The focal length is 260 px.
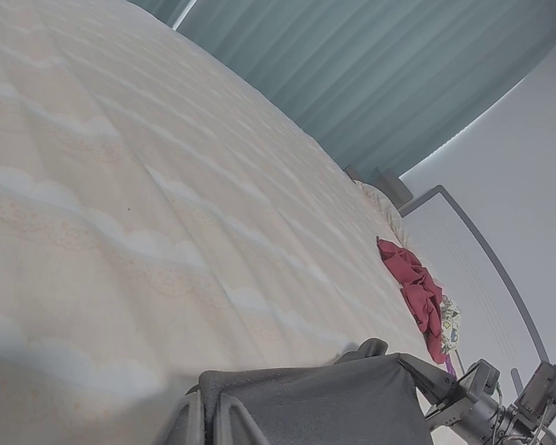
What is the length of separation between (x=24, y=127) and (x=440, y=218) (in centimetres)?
198.0

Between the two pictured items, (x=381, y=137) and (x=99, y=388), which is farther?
(x=381, y=137)

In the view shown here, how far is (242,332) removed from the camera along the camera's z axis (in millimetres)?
145

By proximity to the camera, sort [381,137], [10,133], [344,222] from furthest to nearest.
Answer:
[381,137] > [344,222] > [10,133]

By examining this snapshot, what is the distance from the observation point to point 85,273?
0.09 metres

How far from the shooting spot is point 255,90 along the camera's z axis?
3.462 ft

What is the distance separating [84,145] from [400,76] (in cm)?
186.0

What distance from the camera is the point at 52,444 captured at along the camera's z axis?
42mm

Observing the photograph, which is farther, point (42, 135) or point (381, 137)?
point (381, 137)

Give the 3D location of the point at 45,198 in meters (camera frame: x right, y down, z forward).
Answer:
(-0.114, -0.017, 0.096)

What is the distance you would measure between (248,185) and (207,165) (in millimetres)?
60

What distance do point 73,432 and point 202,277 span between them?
0.11m

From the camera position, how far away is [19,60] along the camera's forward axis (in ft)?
0.45

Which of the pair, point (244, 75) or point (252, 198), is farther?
point (244, 75)

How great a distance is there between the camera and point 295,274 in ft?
0.83

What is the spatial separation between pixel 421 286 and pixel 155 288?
795 millimetres

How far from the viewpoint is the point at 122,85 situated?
237 mm

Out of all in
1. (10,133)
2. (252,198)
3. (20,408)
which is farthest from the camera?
(252,198)

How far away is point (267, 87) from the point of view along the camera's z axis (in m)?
1.43

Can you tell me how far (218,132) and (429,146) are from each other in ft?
6.95

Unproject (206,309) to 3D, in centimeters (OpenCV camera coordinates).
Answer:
(-3.9, 4.9, 13.5)

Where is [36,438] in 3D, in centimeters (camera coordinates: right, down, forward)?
(-7.4, 6.9, 3.9)

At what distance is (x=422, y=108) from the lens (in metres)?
1.70
